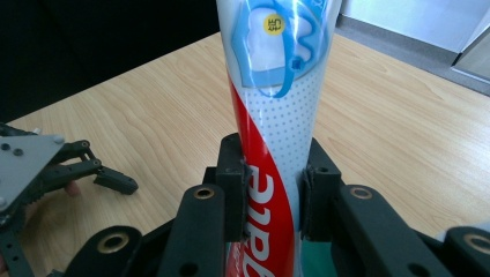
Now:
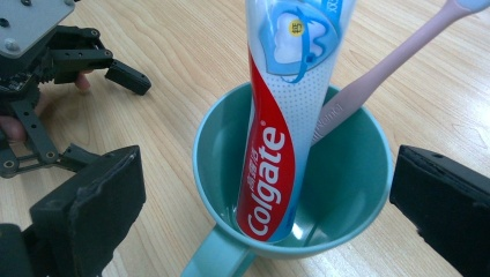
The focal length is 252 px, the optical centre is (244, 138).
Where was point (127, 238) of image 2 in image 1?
out of view
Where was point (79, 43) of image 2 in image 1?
[69, 154]
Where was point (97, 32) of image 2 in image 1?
[87, 143]
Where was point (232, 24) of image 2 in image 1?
[217, 114]
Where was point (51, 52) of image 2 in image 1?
[41, 175]
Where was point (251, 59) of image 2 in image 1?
moved
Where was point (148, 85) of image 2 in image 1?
[135, 188]
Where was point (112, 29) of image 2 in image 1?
[105, 122]
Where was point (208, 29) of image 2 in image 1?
[195, 120]
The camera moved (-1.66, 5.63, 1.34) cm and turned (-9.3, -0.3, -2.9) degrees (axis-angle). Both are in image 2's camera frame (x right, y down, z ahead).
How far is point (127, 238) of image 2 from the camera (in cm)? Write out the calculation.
Match in image 1: out of view, so can't triangulate
Depth by eye: about 19.2 cm
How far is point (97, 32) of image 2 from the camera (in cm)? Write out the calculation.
Match in image 1: (87, 143)
Lens distortion: small
Without the rotation = (87, 143) rotated by (9.3, 0.3, 2.9) degrees = (88, 94)
Shift in y = 94 - 32 = 62 px
Pixels from centre = 94 - 138 = -44 px
Depth = (focal length * move down - pixels from centre * move ahead) / shift = (252 * 5.63 - (-44) * 1.34) / 62 = (1418.76 - (-58.96)) / 62 = 1477.72 / 62 = 23.8 cm
